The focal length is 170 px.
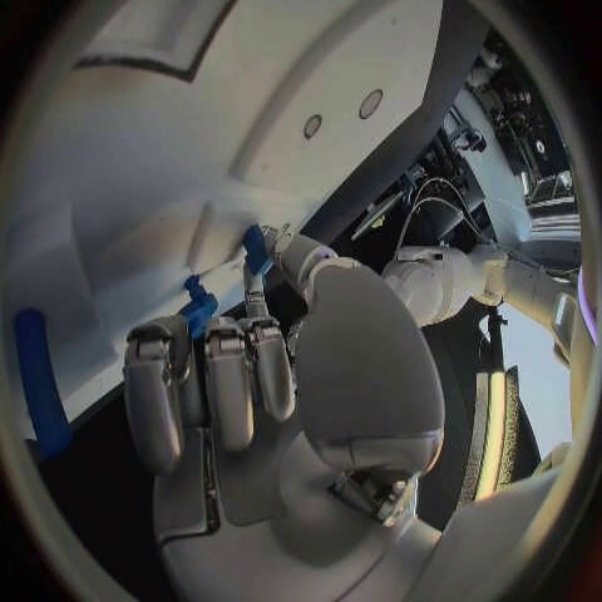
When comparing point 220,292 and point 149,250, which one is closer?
point 149,250

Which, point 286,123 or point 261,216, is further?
point 261,216

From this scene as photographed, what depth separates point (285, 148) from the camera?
7.9 cm

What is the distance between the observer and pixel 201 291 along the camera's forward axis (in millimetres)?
129

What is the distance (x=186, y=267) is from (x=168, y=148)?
3.17 inches

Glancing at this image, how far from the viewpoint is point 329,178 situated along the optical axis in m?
0.15

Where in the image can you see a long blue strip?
(40,384)

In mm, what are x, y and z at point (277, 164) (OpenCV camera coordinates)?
(-11, -64, 87)

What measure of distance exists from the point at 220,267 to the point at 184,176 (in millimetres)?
101

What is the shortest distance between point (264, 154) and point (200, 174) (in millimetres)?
33

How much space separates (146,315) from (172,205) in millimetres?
91

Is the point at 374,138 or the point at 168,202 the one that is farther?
the point at 374,138

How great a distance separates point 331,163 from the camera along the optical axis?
0.13 m

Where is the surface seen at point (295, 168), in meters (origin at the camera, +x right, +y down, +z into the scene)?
(-0.001, -0.072, 0.101)

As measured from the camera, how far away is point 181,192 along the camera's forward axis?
0.06 m

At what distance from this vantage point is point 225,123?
0.05 metres

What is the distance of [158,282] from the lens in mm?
94

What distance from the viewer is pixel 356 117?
87mm
